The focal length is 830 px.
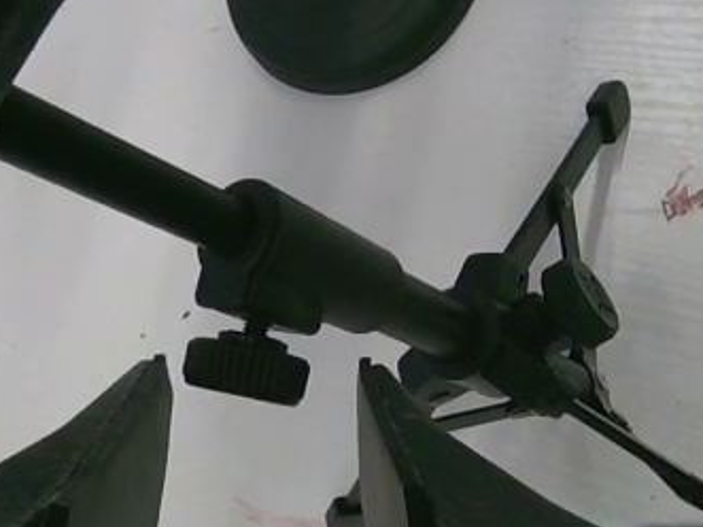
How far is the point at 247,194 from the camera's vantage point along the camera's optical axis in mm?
145

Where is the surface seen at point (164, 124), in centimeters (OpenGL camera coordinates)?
(-8.3, 6.1, -36.5)

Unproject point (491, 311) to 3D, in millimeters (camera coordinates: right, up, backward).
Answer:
(33, -11, -199)

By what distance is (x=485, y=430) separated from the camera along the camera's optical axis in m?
0.29

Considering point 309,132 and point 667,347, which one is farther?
point 309,132

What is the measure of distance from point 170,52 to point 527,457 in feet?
0.76

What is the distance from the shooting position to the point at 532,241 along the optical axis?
23.2 centimetres

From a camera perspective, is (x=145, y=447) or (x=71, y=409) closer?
(x=145, y=447)

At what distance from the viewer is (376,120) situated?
325mm

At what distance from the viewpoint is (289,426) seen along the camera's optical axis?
0.32 m

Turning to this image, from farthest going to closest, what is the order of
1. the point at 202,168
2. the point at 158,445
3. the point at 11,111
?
1. the point at 202,168
2. the point at 158,445
3. the point at 11,111

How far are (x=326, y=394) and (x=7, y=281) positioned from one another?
0.578 ft

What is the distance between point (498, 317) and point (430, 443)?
0.10 meters

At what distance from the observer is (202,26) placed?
1.198ft

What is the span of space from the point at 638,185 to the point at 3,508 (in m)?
0.25

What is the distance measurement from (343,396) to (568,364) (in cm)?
11.4

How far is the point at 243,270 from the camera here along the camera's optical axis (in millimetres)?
144

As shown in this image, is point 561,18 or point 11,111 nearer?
point 11,111

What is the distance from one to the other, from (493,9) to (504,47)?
0.053 ft

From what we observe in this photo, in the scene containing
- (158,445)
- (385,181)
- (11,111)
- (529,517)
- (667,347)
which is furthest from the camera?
(385,181)

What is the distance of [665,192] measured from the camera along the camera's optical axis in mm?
279

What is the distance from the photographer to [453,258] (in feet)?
1.00

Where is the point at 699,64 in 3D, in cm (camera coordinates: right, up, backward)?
(11.5, 6.5, -28.2)
